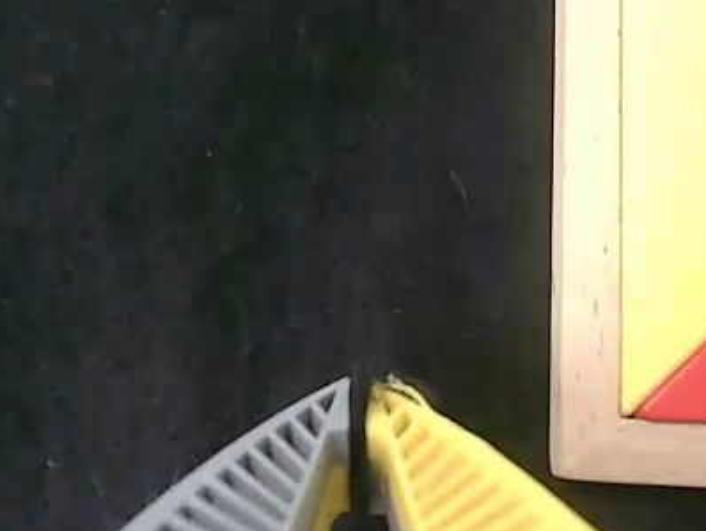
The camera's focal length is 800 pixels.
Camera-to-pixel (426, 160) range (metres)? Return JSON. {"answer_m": 0.140}
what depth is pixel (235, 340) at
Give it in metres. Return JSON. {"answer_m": 0.140}
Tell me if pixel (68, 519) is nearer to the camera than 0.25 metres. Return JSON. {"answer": true}
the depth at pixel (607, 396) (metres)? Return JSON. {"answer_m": 0.130}
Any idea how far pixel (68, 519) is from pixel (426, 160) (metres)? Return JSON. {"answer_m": 0.086}
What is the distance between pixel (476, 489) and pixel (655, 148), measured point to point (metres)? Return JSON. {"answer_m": 0.067}
